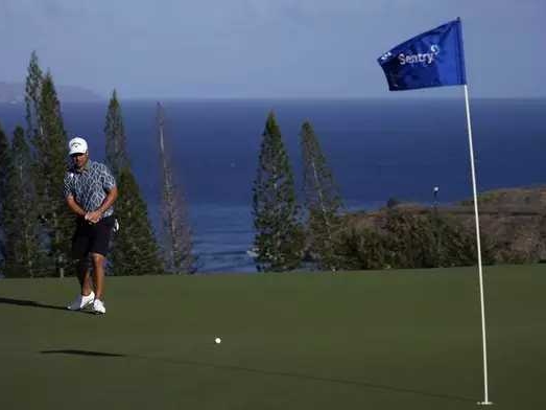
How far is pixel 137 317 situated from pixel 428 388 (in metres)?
3.24

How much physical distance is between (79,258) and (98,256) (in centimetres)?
18

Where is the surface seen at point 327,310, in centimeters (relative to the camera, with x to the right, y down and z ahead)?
(42, 81, 902)

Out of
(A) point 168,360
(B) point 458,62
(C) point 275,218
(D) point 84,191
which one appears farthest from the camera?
(C) point 275,218

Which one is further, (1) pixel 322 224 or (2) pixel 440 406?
(1) pixel 322 224

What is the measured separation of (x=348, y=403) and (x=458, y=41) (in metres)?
1.91

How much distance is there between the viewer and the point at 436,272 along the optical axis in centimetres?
1084

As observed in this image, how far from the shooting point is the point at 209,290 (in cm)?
1021

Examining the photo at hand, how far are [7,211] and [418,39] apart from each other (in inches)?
1597

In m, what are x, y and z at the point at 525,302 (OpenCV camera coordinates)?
(1.96, 0.76, 9.10)

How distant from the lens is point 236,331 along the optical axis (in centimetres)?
823

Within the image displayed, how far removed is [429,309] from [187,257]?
43216 mm

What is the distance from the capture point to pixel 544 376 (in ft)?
21.3

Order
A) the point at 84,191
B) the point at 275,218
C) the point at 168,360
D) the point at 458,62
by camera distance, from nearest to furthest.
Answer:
the point at 458,62
the point at 168,360
the point at 84,191
the point at 275,218

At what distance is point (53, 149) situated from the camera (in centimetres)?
4133

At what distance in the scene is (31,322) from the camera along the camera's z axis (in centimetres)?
878

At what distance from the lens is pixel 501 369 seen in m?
6.70

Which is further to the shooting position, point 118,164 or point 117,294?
point 118,164

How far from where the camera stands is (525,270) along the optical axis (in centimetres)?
1079

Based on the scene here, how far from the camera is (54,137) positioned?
4174 cm

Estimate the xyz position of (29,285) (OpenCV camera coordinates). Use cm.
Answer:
(-226, 74, 1087)

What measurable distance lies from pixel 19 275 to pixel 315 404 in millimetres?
40540

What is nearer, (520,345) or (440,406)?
(440,406)
